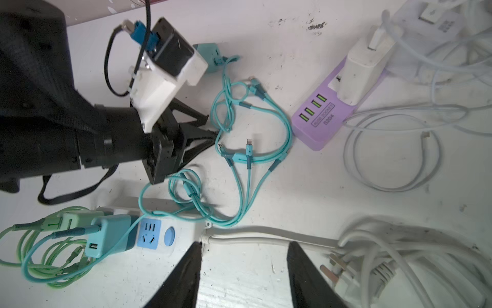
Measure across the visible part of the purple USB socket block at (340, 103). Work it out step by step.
Real span ~ 5.0 cm
Edges: (320, 85), (352, 113)
Span in the image = sqrt((352 - 320)**2 + (113 - 85)**2) = 43 px
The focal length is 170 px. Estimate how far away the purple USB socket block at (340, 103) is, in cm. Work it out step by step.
Distance = focal length * real span / span in the image = 170 * 5.0 / 43 = 19.8 cm
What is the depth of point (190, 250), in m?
0.084
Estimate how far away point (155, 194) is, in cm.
27.7
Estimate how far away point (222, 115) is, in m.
0.282
